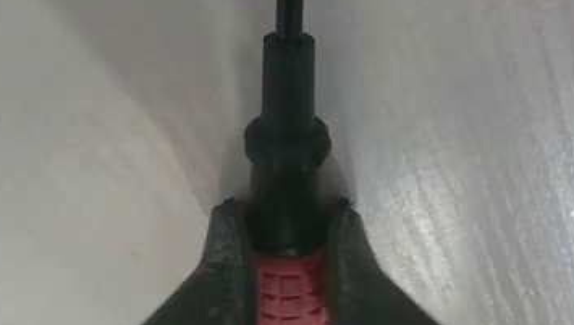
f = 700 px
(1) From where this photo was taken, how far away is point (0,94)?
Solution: 13.2 centimeters.
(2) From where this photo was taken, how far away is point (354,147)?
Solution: 13.5 centimeters.
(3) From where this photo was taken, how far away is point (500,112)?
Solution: 12.8 centimeters.
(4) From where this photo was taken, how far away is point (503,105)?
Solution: 12.7 centimeters.
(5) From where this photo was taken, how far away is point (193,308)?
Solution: 9.2 centimeters.
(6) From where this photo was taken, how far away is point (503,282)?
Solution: 15.6 centimeters.
